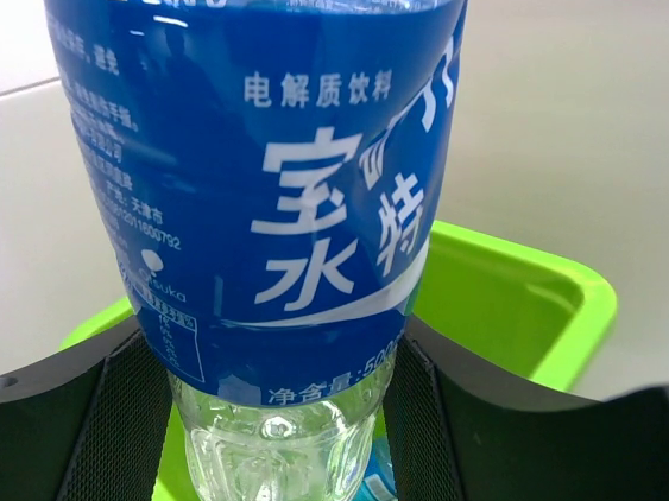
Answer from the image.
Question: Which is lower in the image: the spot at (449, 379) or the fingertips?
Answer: The spot at (449, 379) is lower in the image.

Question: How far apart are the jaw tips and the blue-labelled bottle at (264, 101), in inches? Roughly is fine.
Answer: It's 4 inches.

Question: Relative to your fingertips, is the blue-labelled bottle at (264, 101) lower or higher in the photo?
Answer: In the photo, the blue-labelled bottle at (264, 101) appears higher than the fingertips.

